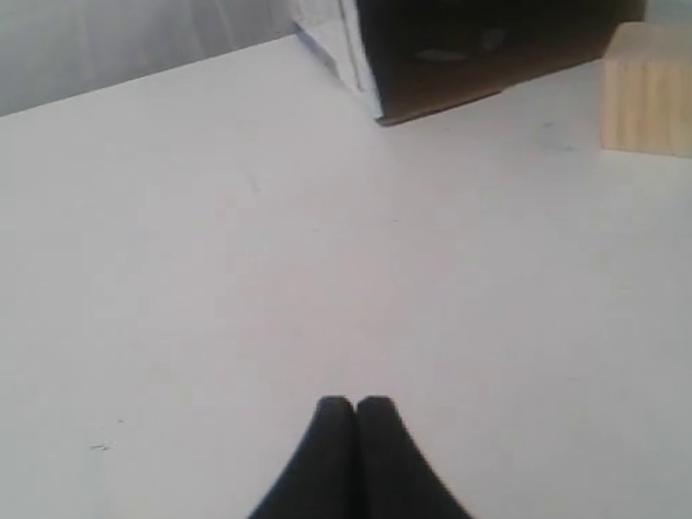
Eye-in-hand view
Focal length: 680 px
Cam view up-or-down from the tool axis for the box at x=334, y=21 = up
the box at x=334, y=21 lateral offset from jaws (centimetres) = 0.9 to the left
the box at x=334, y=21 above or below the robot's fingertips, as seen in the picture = above
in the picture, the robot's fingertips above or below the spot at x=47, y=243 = below
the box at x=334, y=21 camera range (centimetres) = 50.4
